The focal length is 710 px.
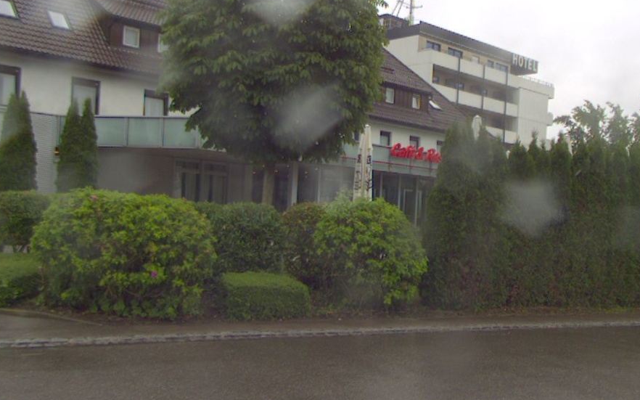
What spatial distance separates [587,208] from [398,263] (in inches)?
164

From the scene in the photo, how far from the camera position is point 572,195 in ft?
41.7

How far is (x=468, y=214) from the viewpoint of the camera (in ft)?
38.0

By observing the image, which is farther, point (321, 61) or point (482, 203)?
point (321, 61)

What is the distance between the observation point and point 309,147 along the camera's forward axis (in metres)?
15.8

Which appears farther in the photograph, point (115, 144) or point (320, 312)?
point (115, 144)

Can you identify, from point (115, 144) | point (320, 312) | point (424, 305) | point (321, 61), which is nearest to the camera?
point (320, 312)

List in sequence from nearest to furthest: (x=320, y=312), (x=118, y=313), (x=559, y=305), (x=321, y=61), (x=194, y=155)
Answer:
1. (x=118, y=313)
2. (x=320, y=312)
3. (x=559, y=305)
4. (x=321, y=61)
5. (x=194, y=155)

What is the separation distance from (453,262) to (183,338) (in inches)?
178

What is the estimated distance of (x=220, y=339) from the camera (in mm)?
9923

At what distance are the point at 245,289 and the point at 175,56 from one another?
23.3 ft

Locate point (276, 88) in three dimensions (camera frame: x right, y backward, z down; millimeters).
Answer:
(-872, -14192, -2108)

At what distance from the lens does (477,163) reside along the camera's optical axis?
38.6 feet

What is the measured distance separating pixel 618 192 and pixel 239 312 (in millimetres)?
7475

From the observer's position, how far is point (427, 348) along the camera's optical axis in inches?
454

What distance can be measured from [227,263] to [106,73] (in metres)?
20.2

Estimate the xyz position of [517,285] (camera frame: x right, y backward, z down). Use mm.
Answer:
(3366, -12158, 1408)

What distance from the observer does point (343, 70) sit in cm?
1503

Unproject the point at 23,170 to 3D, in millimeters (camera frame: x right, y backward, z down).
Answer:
(-8144, -19658, -755)

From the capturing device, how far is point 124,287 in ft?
31.5

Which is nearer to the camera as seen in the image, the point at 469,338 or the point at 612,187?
the point at 469,338

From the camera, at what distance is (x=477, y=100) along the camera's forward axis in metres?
72.2

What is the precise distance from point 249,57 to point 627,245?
311 inches
